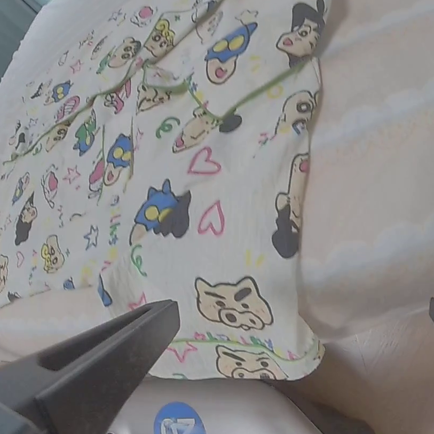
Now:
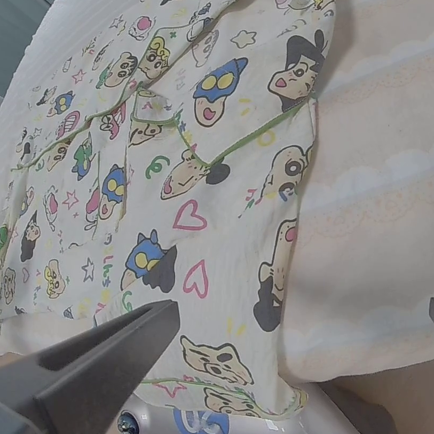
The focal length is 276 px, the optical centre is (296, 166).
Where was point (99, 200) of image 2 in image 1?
[103, 169]
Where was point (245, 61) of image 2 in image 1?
[254, 25]
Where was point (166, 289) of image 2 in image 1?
[180, 234]
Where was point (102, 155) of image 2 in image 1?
[107, 128]
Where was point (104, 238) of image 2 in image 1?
[111, 200]
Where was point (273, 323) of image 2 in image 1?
[291, 250]
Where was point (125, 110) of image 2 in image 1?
[131, 86]
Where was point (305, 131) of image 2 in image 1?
[311, 81]
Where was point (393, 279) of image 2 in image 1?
[402, 196]
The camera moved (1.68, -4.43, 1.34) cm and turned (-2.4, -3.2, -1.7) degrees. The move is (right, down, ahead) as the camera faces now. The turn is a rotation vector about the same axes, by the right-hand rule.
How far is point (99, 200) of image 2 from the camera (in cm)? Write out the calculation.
Match in image 1: (103, 169)
Lens distortion: too large to triangulate
Estimated depth ≈ 22.3 cm
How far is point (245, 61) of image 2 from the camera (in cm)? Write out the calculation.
Match in image 1: (254, 25)
Lens distortion: too large to triangulate
Estimated depth ≈ 17.9 cm
